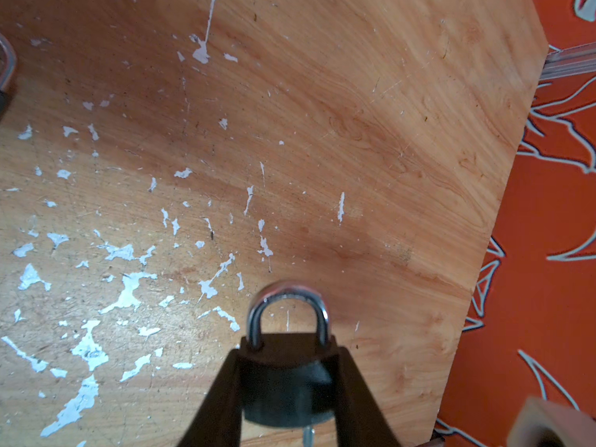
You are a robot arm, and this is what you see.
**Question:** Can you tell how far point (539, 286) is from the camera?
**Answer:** About 50.1 centimetres

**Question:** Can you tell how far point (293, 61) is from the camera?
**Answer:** About 21.2 centimetres

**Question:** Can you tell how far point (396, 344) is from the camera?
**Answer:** About 38.1 centimetres

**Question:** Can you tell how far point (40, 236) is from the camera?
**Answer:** About 14.3 centimetres

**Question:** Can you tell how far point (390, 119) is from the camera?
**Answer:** About 29.1 centimetres

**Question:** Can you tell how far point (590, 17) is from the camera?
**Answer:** About 45.5 centimetres

